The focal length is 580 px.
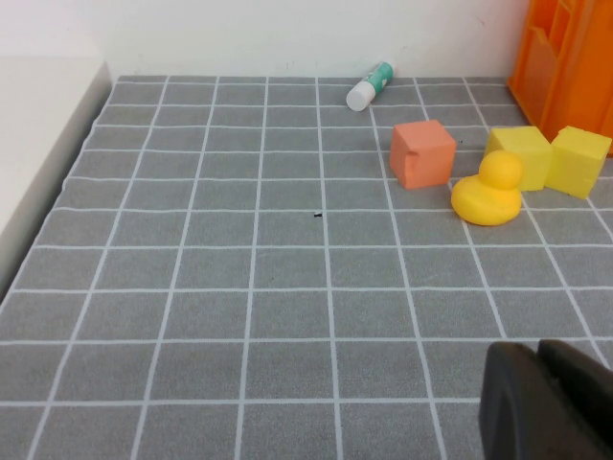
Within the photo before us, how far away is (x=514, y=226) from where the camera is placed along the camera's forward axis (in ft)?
1.361

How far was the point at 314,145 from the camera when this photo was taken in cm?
49.7

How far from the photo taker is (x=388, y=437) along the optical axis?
0.291m

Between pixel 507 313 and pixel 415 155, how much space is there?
0.139 m

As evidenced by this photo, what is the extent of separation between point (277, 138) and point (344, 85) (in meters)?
0.118

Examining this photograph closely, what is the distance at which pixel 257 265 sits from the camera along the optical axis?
38.4 cm

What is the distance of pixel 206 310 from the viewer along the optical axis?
0.354 meters

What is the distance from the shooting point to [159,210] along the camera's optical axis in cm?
42.9

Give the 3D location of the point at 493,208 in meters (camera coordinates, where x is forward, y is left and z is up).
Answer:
(0.403, -0.132, 0.020)

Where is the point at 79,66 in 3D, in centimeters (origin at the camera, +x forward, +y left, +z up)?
(56.7, 21.8, 16.7)

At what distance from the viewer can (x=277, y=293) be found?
0.364 metres

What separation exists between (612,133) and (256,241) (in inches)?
11.63

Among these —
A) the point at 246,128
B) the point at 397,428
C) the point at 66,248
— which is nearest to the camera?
the point at 397,428

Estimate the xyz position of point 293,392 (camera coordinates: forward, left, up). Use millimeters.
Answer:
(310, 5, -83)

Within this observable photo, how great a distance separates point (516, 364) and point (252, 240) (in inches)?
12.36

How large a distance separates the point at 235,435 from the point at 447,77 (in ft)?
1.451

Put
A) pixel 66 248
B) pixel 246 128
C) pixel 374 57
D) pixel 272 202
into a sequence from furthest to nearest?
1. pixel 374 57
2. pixel 246 128
3. pixel 272 202
4. pixel 66 248

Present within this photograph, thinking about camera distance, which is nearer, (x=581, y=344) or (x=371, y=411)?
(x=371, y=411)

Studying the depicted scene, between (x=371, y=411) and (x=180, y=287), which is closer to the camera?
(x=371, y=411)

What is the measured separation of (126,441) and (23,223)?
195mm

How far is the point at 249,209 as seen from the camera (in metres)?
0.430

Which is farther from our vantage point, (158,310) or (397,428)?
(158,310)

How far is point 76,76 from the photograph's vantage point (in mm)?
551
